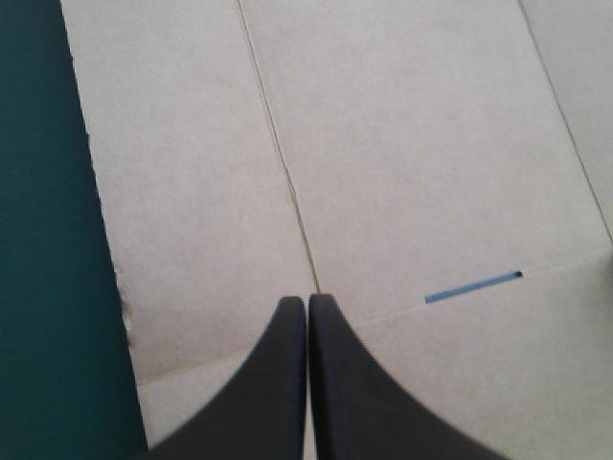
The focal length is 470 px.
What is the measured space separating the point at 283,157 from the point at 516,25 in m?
0.17

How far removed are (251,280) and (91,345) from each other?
88mm

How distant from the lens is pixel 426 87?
0.29m

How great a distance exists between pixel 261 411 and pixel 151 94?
23.3 cm

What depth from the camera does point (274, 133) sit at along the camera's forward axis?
27.5 centimetres

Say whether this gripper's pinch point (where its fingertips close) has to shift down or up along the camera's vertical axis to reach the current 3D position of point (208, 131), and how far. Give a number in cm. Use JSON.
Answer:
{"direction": "up", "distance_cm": 7.4}

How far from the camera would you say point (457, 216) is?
10.87 inches

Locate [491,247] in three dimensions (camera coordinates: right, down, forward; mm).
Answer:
(109, 24, 275)

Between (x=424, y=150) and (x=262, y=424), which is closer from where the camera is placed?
(x=262, y=424)

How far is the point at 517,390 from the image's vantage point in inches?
10.29

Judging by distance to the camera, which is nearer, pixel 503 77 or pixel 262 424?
pixel 262 424

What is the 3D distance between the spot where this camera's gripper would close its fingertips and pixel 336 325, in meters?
0.02

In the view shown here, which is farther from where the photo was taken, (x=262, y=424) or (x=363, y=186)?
(x=363, y=186)

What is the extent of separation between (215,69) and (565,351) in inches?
10.04

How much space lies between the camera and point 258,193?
0.27 meters

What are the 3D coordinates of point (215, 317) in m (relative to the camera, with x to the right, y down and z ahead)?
(-0.047, 0.060, 0.255)

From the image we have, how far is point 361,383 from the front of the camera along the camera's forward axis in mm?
77

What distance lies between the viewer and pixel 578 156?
0.29 metres

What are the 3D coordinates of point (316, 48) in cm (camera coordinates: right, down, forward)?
(0.8, -9.6, 28.8)

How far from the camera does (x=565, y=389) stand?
263 mm

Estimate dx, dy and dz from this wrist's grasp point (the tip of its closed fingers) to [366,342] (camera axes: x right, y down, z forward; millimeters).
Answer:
(33, 43, 140)

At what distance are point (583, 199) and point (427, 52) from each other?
0.421 feet

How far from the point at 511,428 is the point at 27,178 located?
0.29 metres

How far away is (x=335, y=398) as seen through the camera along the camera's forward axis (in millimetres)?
73

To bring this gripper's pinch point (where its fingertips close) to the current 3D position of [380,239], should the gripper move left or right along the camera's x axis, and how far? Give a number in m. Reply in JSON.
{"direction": "right", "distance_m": 0.043}
